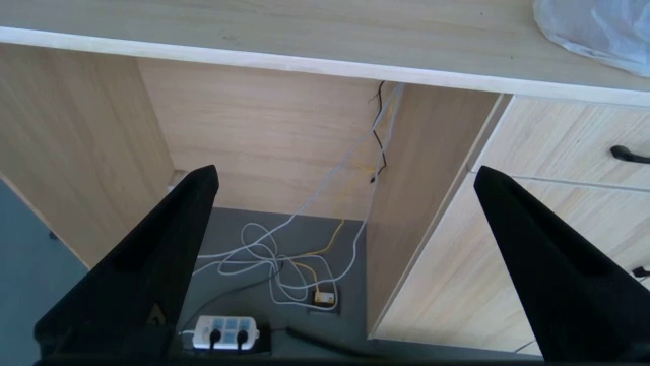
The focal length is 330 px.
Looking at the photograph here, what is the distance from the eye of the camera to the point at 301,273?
47.18 inches

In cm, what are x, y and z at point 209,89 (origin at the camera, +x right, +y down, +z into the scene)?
(-31.6, -28.1, 93.1)

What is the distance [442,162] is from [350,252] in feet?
2.442

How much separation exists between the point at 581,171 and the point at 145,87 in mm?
1000

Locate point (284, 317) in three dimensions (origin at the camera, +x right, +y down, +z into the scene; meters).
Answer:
(-0.131, 0.415, 1.122)

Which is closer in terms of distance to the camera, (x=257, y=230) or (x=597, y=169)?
(x=597, y=169)

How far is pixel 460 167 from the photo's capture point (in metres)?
0.507

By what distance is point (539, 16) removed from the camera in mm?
461

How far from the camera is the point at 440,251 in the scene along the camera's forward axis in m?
0.648

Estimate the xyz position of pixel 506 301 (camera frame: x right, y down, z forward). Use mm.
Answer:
(429, 258, 802)

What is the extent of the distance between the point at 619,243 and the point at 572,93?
39.2 cm

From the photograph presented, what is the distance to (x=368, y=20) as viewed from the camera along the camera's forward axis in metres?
0.443

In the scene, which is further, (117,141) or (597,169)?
(117,141)

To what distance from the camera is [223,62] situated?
366 mm

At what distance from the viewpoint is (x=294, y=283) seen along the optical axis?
1181 millimetres

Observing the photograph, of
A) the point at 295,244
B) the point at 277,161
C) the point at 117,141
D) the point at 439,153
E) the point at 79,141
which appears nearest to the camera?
the point at 439,153

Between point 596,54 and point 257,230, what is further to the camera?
point 257,230

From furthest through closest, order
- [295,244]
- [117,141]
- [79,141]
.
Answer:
[295,244] > [117,141] > [79,141]

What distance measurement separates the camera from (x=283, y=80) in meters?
0.903

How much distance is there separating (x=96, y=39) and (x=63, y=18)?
6.7cm

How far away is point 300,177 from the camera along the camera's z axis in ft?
3.874

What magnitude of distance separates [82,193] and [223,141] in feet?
1.368

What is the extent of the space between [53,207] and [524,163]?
86.0 centimetres
